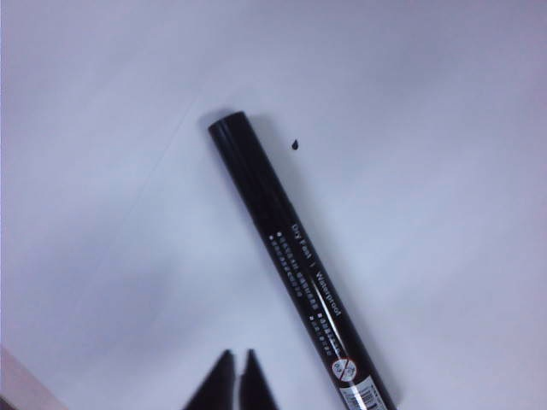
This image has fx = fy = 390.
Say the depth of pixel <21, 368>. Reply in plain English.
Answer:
Pixel <21, 368> sits 157 mm from the camera.
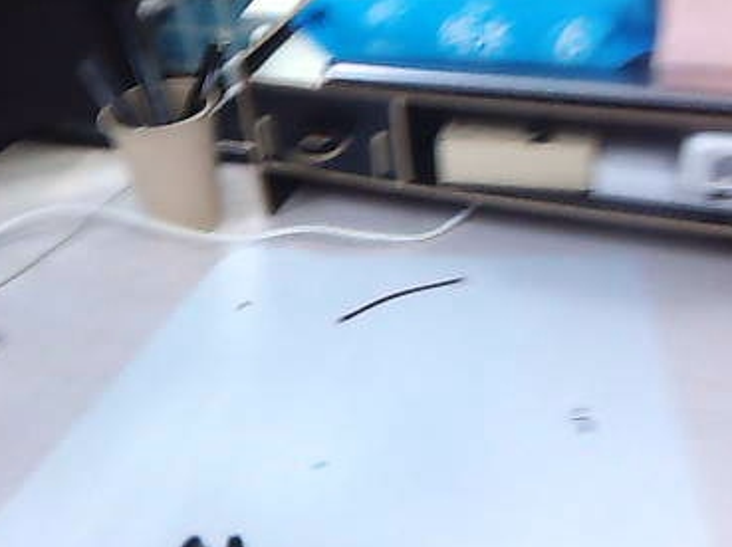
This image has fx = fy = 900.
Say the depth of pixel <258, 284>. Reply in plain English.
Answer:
Pixel <258, 284> sits 569 mm from the camera.
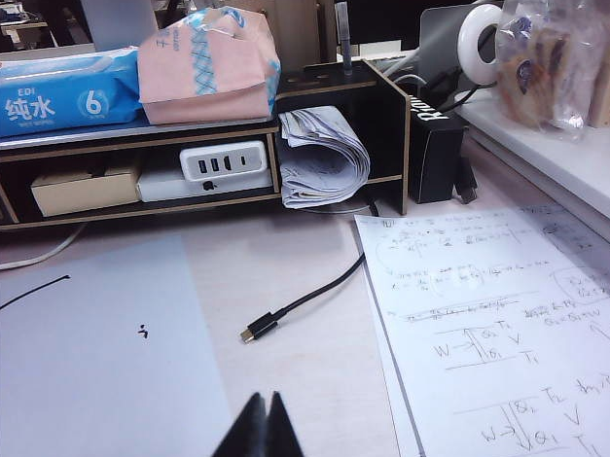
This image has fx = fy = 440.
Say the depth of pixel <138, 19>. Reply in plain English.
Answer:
Pixel <138, 19> sits 483 mm from the camera.
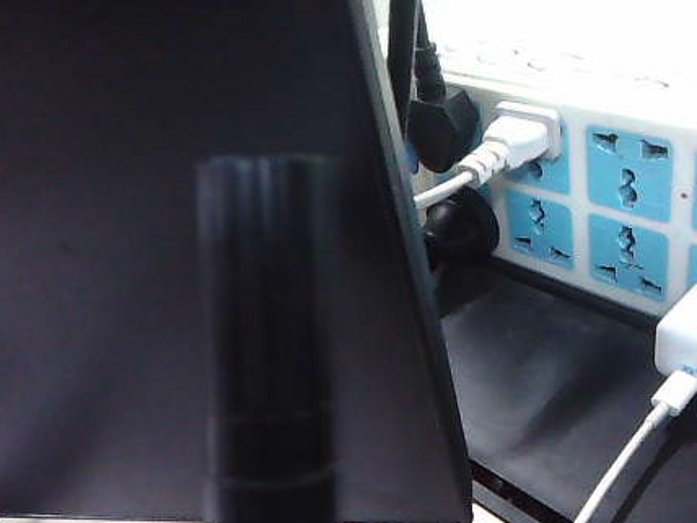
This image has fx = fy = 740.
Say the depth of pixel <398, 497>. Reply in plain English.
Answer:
Pixel <398, 497> sits 184 mm from the camera.
